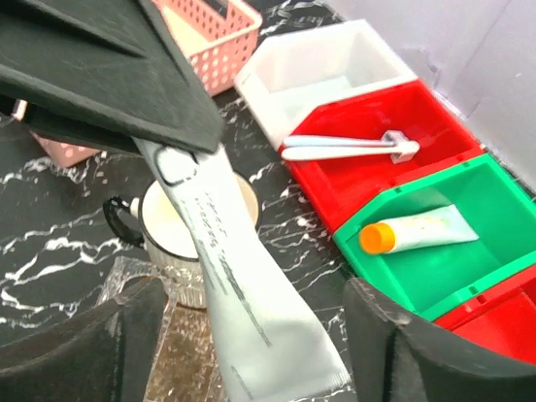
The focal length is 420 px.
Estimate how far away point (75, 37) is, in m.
0.123
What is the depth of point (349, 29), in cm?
51.9
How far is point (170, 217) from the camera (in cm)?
30.3
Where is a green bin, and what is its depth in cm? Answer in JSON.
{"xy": [431, 277], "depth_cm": 43.9}
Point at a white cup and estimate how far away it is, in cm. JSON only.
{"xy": [162, 233], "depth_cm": 29.2}
